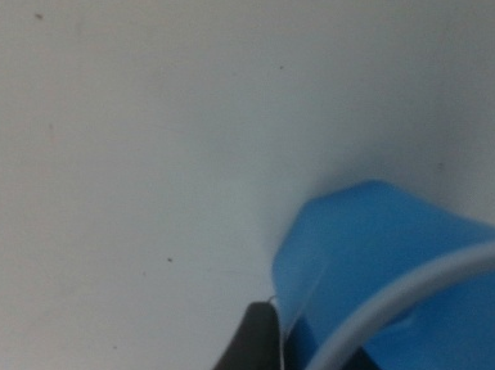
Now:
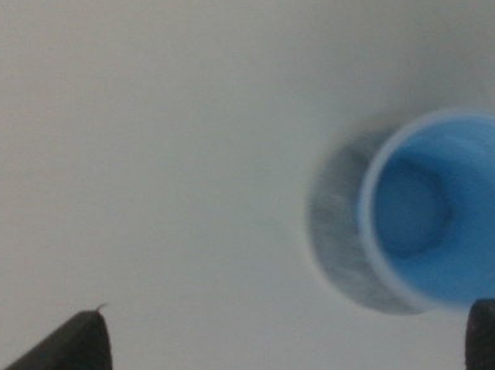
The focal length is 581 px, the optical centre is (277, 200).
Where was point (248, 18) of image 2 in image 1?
out of view
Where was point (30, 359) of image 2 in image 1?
on the gripper
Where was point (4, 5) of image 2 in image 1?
out of view
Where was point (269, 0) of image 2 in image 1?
out of view
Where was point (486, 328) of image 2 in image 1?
on the gripper
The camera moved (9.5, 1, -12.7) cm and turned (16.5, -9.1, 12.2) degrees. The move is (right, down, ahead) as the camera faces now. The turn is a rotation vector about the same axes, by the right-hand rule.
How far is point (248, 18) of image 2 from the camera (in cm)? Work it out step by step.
Same point in image 1: out of view, so can't triangulate
Depth by eye ≈ 28.0 cm
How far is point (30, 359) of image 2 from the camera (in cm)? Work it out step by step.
Same point in image 1: it moves with the camera, so can't triangulate
Depth by eye ≈ 9.4 cm
